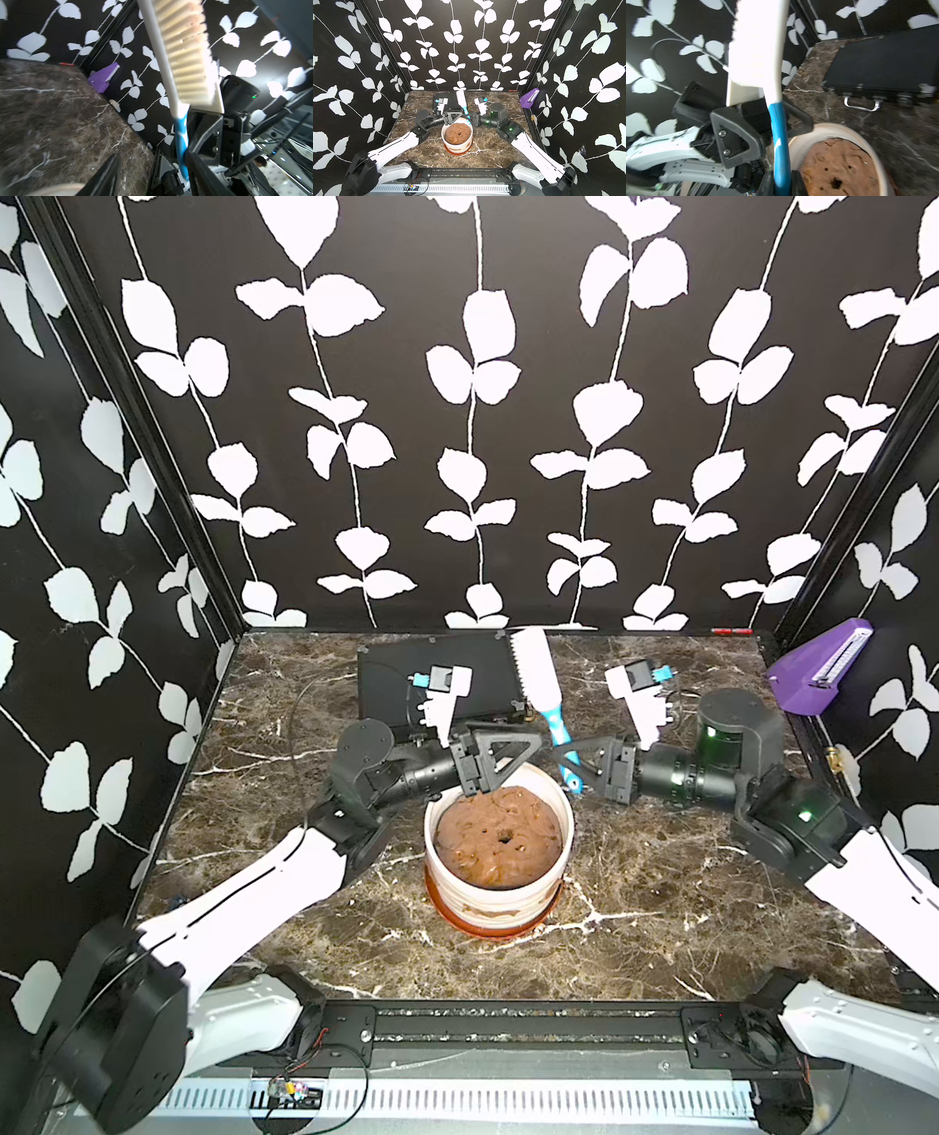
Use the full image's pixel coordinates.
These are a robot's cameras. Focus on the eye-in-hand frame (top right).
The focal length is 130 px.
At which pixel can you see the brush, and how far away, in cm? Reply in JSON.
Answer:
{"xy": [778, 136], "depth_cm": 7.9}

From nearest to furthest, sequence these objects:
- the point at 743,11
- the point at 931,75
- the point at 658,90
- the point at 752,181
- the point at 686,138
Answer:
the point at 743,11, the point at 686,138, the point at 931,75, the point at 752,181, the point at 658,90

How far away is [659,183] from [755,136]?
0.41 meters

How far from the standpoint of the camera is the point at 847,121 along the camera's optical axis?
16.53 inches

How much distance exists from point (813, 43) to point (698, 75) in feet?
2.21

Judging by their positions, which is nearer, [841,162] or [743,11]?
[743,11]

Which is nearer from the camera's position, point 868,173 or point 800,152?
point 868,173

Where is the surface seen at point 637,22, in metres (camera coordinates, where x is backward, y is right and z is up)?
(-0.480, -0.546, 0.265)

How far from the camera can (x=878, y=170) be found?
181mm

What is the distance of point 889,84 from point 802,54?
1.761ft

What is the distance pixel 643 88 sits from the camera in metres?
0.52

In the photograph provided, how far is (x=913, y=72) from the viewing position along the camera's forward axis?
320 millimetres

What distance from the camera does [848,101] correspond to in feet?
1.49

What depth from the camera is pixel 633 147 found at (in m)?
0.27

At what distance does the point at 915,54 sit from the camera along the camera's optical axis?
338 millimetres

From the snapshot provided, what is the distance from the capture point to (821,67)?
0.65 m

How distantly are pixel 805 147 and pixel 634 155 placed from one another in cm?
37.3

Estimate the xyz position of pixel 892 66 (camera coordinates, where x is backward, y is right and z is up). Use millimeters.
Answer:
(-361, 307, 81)
